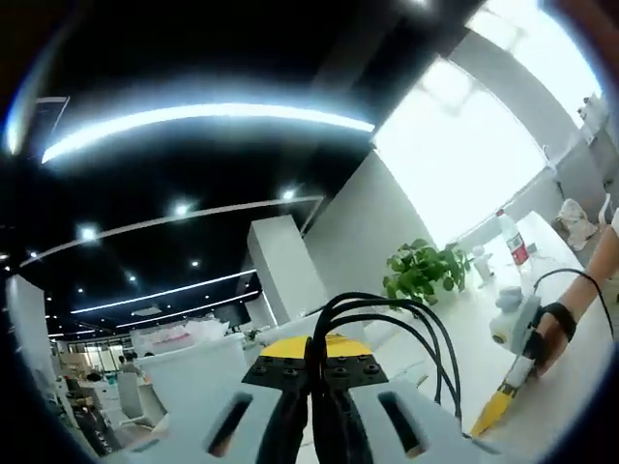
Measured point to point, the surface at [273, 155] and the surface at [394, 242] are 2.11 m apart.
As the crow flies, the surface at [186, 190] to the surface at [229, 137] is 0.99 m.
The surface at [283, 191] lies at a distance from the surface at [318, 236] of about 1.53 m.
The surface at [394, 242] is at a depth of 2.82 m.
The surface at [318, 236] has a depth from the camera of 4.51 m.
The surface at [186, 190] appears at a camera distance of 2.36 m.
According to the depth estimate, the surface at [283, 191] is 3.31 m from the camera.
